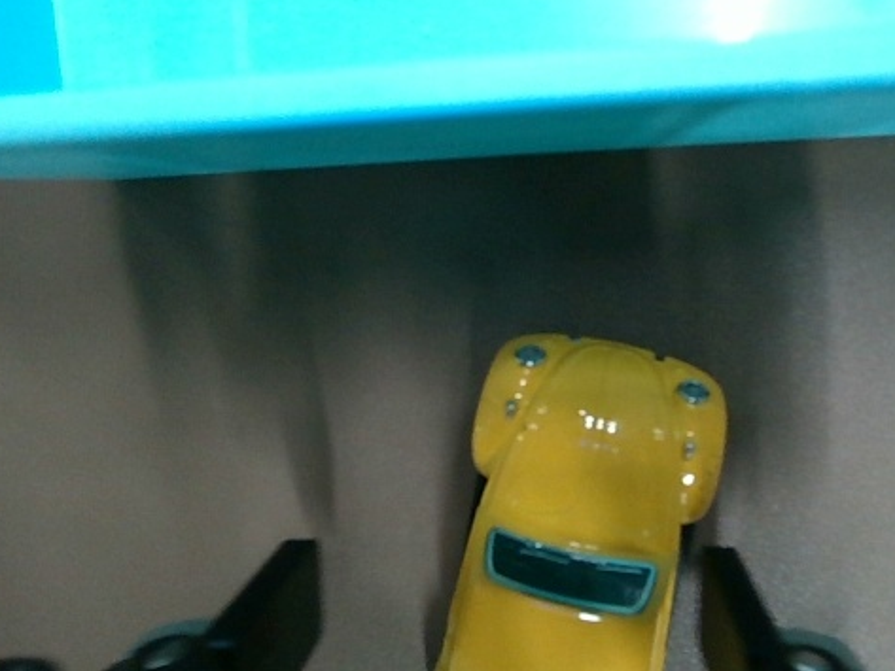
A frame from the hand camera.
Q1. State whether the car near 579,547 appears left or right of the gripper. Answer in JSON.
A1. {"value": "right"}

